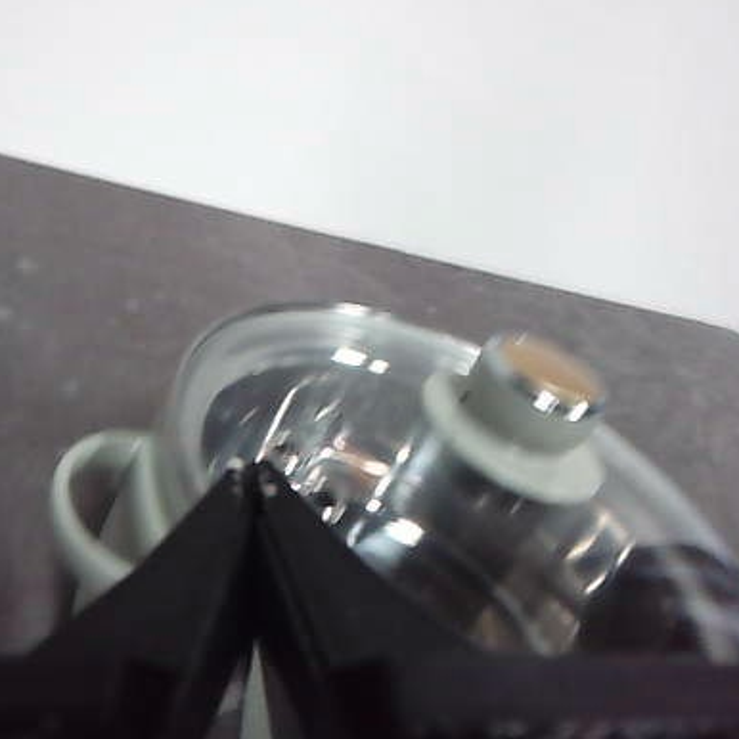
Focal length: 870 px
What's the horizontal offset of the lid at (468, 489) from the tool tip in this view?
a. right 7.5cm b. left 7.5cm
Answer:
a
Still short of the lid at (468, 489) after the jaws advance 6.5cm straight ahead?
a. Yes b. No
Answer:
a
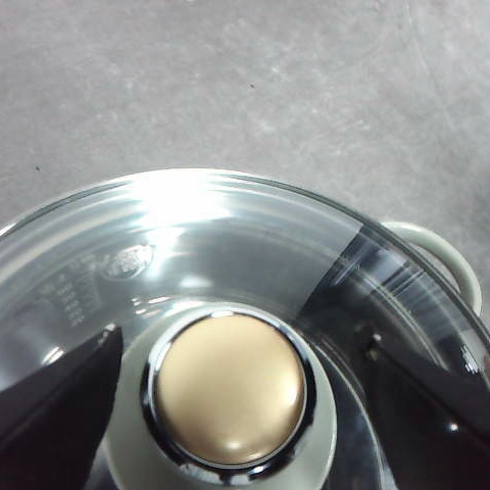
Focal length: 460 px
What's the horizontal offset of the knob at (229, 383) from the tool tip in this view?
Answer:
Left 0.2cm.
